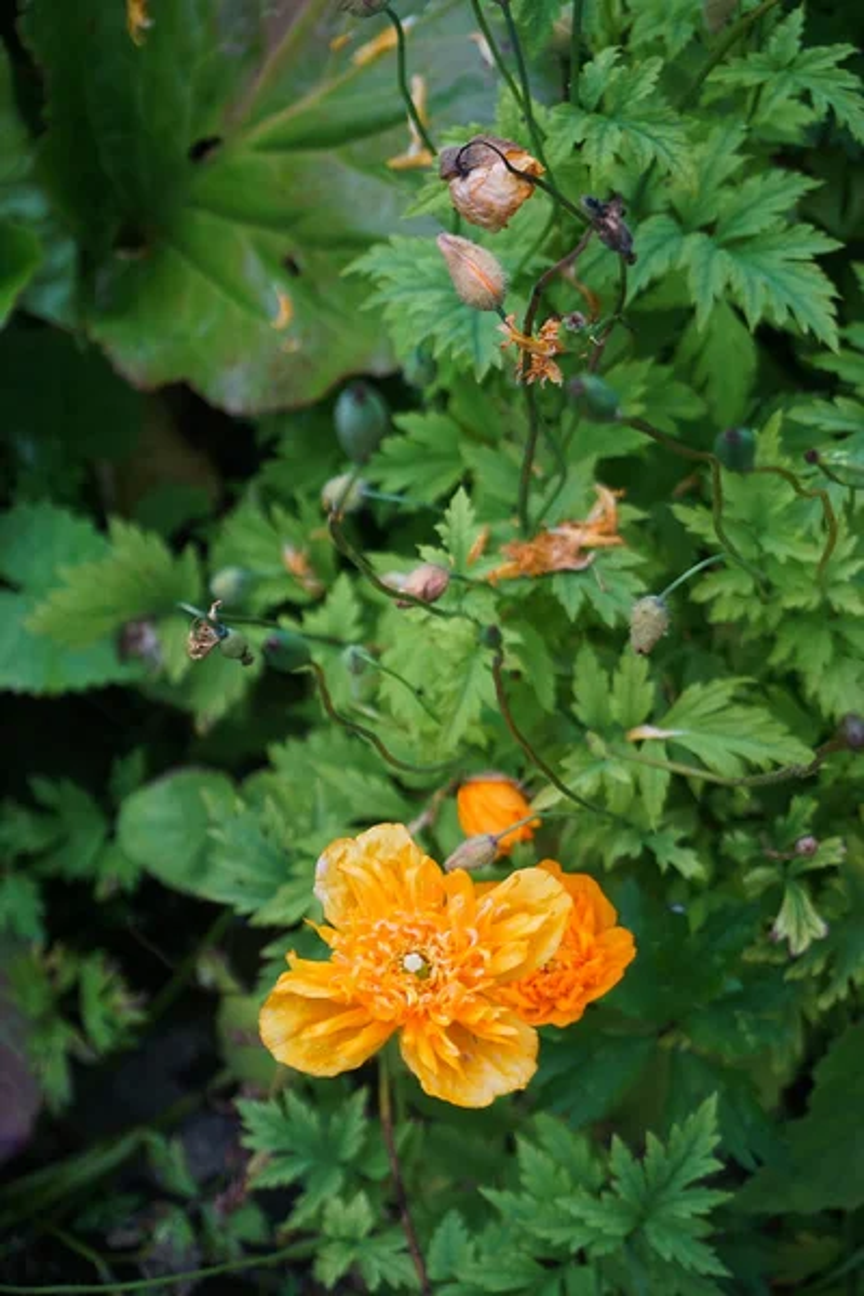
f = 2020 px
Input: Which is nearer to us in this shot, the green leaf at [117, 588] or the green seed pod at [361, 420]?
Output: The green seed pod.
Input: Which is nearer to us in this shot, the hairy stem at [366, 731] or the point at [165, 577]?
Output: The hairy stem at [366, 731].
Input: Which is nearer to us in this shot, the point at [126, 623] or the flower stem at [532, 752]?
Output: The flower stem at [532, 752].
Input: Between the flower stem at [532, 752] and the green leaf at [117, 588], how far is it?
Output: 16.8 centimetres.
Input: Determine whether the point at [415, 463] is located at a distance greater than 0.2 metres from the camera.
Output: Yes.
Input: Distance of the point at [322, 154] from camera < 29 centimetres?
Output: No.
